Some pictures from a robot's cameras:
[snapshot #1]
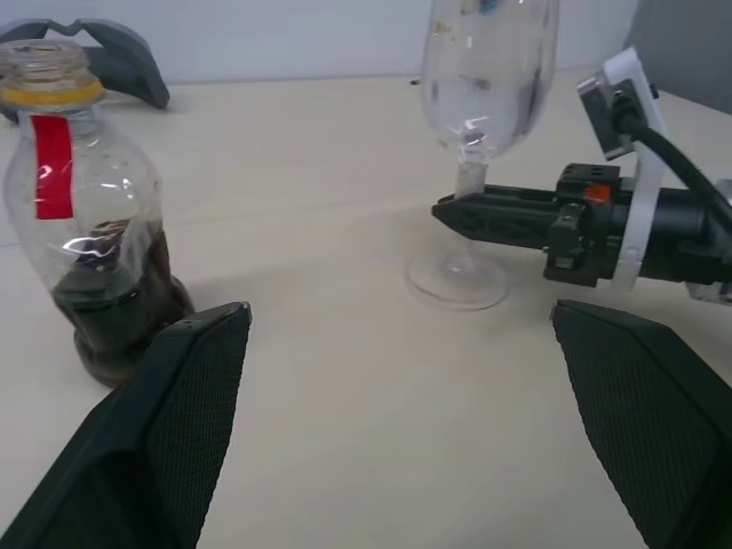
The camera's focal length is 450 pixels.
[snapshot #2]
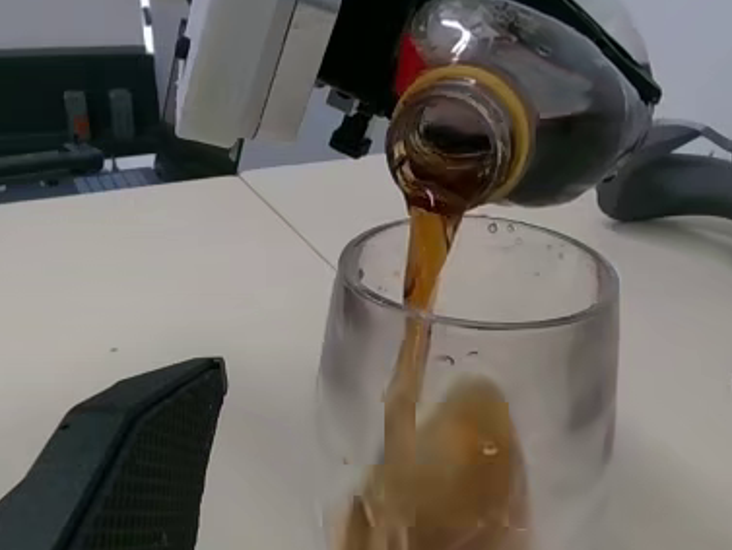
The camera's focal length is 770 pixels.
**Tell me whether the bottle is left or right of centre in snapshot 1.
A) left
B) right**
A)

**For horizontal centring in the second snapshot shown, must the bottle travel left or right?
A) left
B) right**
A)

